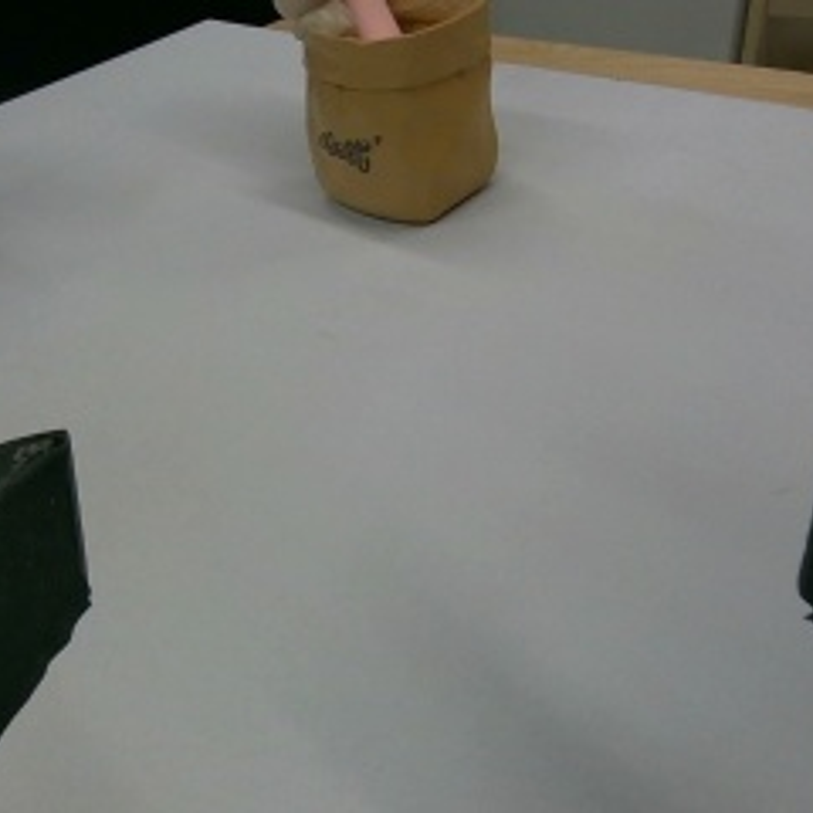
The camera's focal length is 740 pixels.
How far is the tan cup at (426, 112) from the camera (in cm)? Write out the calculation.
True span ≈ 7.4 cm
Edge pixels: (311, 120), (490, 109)
Span in the image = √((490 − 311)² + (120 − 109)²) = 179 px
Distance from the camera = focal length × true span ÷ span in the image = 740 × 7.4 ÷ 179 = 30.6 cm
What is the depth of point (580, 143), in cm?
34.9
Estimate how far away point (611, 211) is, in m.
0.299
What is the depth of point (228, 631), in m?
0.180
